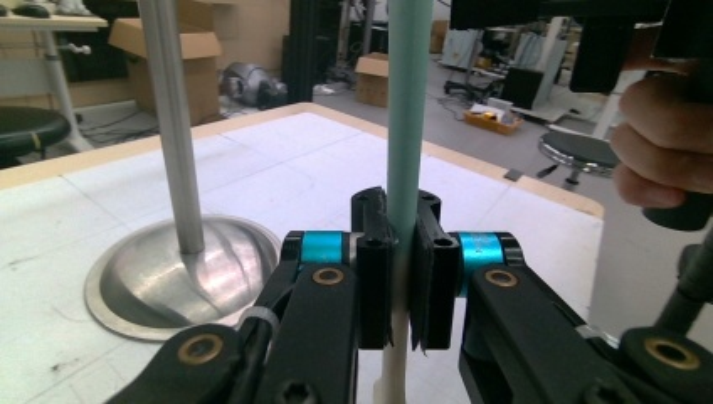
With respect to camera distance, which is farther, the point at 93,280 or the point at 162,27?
the point at 93,280

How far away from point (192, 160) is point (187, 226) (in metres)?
0.052

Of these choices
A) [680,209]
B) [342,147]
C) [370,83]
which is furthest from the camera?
[370,83]

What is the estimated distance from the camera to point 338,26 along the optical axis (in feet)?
11.301

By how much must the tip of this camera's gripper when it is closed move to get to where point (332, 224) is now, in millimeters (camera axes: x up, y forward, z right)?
(-16, 263, -35)

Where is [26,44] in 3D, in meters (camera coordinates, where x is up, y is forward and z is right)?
(0.707, 1.635, -1.489)

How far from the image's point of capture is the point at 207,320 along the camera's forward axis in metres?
0.252

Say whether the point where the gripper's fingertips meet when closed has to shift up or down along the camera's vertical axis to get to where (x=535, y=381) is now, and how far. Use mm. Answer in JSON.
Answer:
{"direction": "down", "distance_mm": 17}

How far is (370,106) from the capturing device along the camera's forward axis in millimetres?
2991

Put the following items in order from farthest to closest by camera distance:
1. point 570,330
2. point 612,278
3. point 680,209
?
point 612,278 → point 680,209 → point 570,330

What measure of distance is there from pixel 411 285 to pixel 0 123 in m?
1.296

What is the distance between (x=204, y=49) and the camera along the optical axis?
6.651ft

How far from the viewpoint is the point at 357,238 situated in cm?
8.3

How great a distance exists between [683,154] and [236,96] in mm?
2611

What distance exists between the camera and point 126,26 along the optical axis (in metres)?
2.021

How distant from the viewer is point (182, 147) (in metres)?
0.242

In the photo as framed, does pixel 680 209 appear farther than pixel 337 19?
No

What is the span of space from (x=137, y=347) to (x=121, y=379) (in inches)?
0.88

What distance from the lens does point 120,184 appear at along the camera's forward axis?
1.287ft

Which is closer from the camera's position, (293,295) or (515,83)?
(293,295)

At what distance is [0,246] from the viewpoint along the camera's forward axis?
0.293m

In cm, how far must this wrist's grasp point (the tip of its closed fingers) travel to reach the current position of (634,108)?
12.2

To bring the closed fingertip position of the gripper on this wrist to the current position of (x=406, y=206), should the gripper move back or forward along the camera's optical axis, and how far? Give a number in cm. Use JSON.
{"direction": "back", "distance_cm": 2.7}

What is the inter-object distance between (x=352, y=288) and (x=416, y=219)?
3.0cm

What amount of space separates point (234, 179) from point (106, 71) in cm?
241.6

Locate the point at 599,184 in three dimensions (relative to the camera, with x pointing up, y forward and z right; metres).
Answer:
(0.105, 2.203, 1.475)

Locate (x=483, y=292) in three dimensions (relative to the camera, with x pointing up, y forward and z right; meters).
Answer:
(-0.017, 0.067, 0.023)
